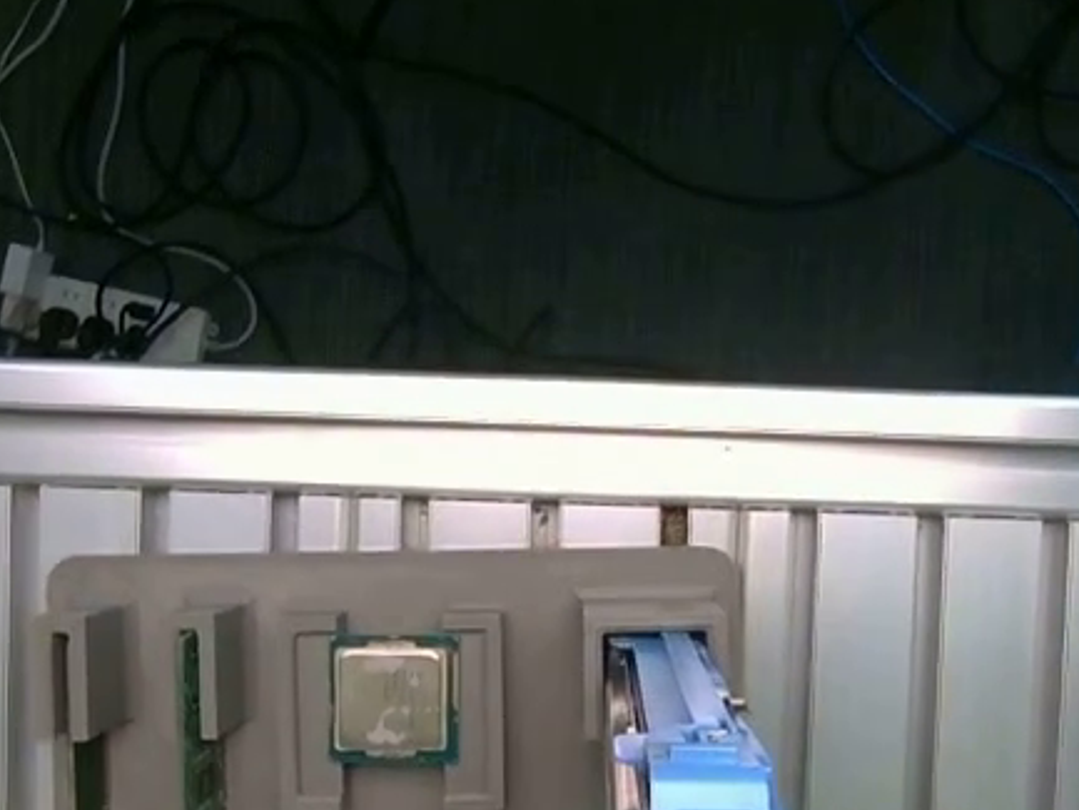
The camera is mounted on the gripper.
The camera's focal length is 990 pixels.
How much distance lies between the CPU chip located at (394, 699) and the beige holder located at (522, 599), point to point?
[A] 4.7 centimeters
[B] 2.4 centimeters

[A] 4.7 centimeters

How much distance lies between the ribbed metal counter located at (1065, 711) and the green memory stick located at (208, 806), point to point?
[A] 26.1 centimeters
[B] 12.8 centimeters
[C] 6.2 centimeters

[A] 26.1 centimeters

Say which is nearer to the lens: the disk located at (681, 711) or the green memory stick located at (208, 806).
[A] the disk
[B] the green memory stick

[A] the disk

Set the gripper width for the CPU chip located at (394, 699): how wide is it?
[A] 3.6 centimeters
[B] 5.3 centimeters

[A] 3.6 centimeters

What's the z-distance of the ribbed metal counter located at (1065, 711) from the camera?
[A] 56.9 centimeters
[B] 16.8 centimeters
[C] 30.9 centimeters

[C] 30.9 centimeters

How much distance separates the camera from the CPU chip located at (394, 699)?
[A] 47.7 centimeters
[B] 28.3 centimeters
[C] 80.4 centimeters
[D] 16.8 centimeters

[B] 28.3 centimeters

